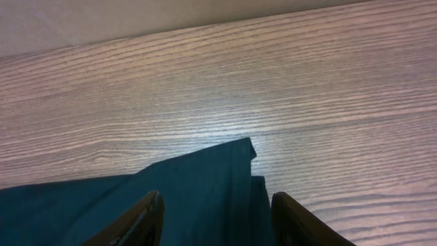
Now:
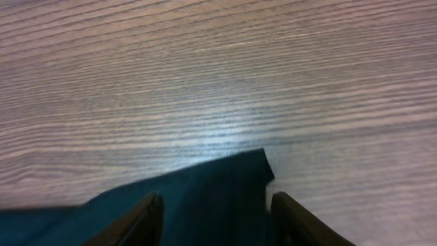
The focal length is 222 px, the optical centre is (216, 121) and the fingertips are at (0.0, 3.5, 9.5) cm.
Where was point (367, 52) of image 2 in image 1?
[317, 78]
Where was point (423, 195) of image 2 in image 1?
[348, 165]
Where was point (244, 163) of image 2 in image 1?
[236, 147]
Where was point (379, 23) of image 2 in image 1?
[325, 59]
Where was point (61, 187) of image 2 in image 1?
[122, 163]
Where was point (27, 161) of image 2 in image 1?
[99, 147]
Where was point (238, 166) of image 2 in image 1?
[232, 149]
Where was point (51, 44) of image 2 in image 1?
[111, 71]
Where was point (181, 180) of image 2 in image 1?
[192, 159]
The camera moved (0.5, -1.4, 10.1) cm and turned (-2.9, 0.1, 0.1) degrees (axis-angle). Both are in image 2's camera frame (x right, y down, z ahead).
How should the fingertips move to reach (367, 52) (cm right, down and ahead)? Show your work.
In image 1: (317, 78)
Lens distortion: small
Without the rotation = (317, 78) rotated by (2.9, -0.1, -0.1) degrees = (318, 66)
Disparity in x = 318 − 367 = -49 px
Pixels from centre = 318 − 216 = 102 px
Depth = (focal length × move right − pixels from centre × move ahead) / disparity = (222 × 0.5 − 102 × 10.1) / (-49) = (111 − 1030.2) / (-49) = -919.2 / (-49) = 18.8 cm
Right of the camera = (x − centre x) × depth / focal length = (367 − 216) × 18.8 / 222 = 12.8 cm
Down from the camera = (y − centre y) × depth / focal length = (52 − 121) × 18.8 / 222 = -5.8 cm
Offset = (right, down, depth) − fingertips = (12.8, -5.8, 18.8) − (0.0, 3.5, 9.5) = (12.8, -9.3, 9.3) cm
Is that point where the fingertips would close? no
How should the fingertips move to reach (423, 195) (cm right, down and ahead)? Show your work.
In image 1: (348, 165)
Lens distortion: small
Without the rotation = (348, 165) rotated by (2.9, -0.1, -0.1) degrees = (346, 153)
Disparity in x = 346 − 423 = -77 px
Pixels from centre = 346 − 216 = 130 px
Depth = (focal length × move right − pixels from centre × move ahead) / disparity = (222 × 0.5 − 130 × 10.1) / (-77) = (111 − 1313) / (-77) = -1202 / (-77) = 15.6 cm
Right of the camera ≈ 14.7 cm
Down from the camera ≈ 5.2 cm
Offset = (right, down, depth) − fingertips = (14.7, 5.2, 15.6) − (0.0, 3.5, 9.5) = (14.7, 1.7, 6.1) cm
Is that point where the fingertips would close? no
